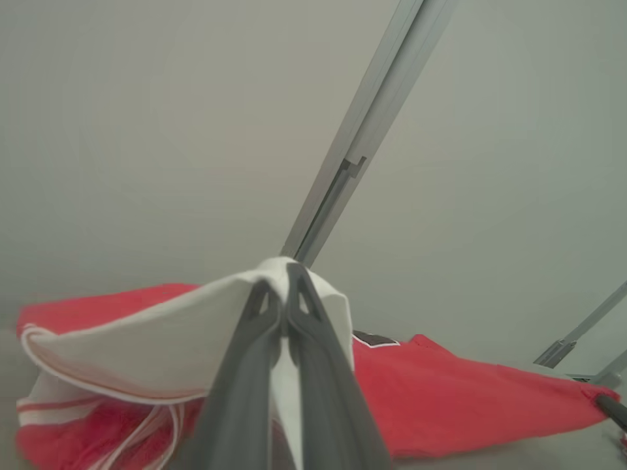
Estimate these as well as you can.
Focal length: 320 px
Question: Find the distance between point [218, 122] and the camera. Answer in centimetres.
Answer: 37.5 centimetres

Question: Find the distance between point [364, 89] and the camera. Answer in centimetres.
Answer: 42.1 centimetres

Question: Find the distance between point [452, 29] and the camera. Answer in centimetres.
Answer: 41.9 centimetres

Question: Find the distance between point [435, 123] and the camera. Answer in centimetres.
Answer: 47.9 centimetres

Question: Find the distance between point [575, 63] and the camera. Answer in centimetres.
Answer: 49.5 centimetres

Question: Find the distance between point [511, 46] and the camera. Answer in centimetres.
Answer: 45.2 centimetres

